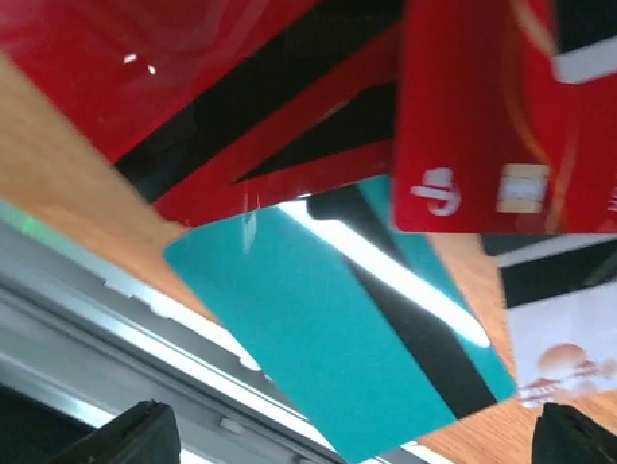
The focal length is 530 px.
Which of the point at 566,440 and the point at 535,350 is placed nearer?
the point at 566,440

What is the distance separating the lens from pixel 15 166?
11.5 cm

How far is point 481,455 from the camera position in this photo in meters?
0.150

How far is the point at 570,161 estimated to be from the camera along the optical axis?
105mm

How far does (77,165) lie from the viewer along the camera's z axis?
114 mm

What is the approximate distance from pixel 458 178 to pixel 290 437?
0.345 ft

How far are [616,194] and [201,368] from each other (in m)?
0.122

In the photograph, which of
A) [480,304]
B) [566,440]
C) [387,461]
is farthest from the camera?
[387,461]

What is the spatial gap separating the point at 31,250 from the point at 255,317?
54mm

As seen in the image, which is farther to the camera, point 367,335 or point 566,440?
point 367,335

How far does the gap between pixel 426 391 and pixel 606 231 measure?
6.1 cm

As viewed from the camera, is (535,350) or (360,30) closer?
(360,30)

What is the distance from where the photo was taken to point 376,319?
128 millimetres

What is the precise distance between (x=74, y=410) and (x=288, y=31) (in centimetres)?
11.4

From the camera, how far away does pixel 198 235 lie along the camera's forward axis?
12.0cm

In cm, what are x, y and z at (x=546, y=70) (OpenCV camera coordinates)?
(4.5, -3.0, 9.7)

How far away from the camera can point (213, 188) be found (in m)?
0.114

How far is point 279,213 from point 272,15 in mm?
40

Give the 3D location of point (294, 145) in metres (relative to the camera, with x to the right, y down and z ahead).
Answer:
(-0.003, -0.018, 0.108)

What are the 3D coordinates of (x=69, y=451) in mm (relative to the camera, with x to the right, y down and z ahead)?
(-33, 31, 75)

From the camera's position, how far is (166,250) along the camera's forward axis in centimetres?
12.3

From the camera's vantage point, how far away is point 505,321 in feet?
0.418

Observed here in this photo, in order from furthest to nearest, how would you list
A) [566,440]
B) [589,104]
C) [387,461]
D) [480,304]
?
[387,461]
[480,304]
[589,104]
[566,440]
